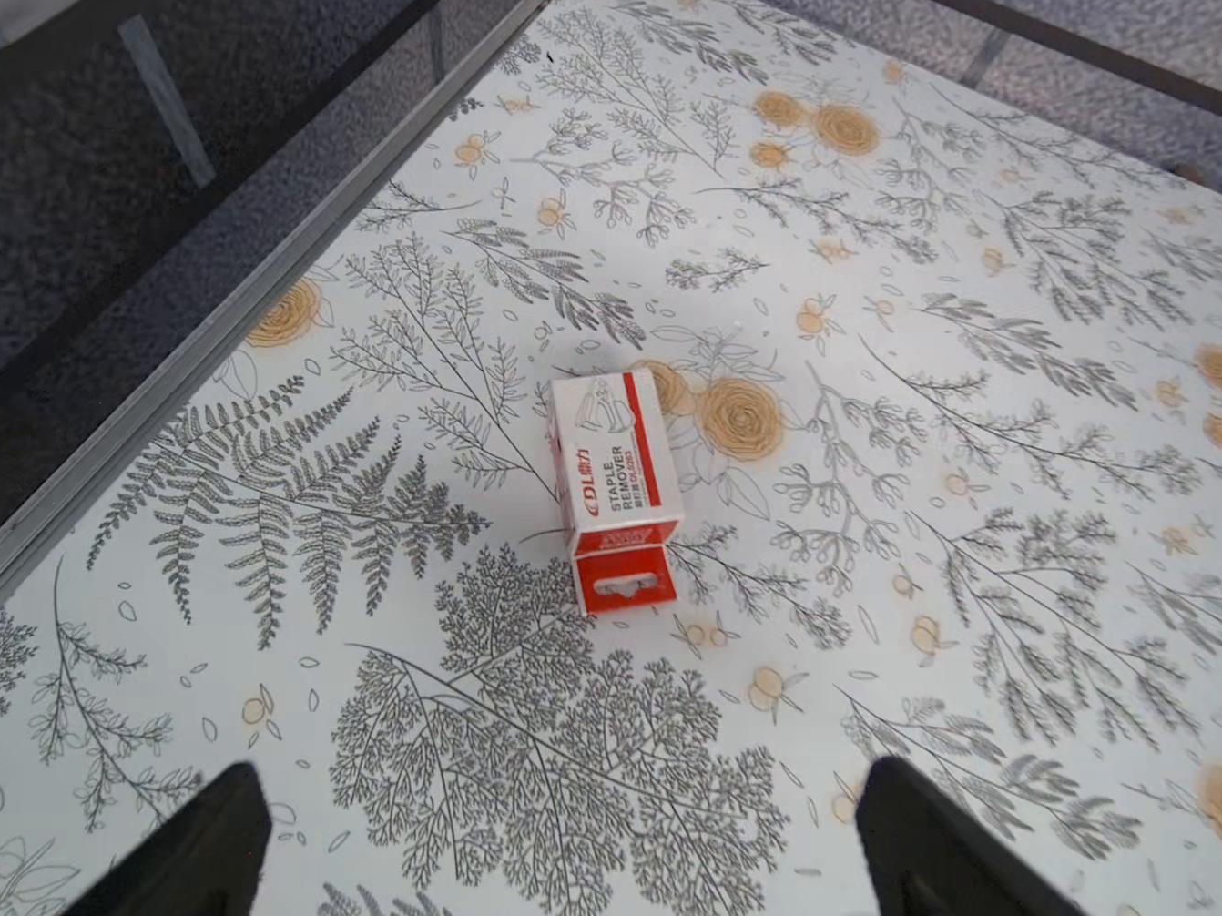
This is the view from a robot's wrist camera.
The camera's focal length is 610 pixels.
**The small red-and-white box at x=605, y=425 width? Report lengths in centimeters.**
4.3 cm

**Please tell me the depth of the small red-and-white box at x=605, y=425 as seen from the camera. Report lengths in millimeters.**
230 mm

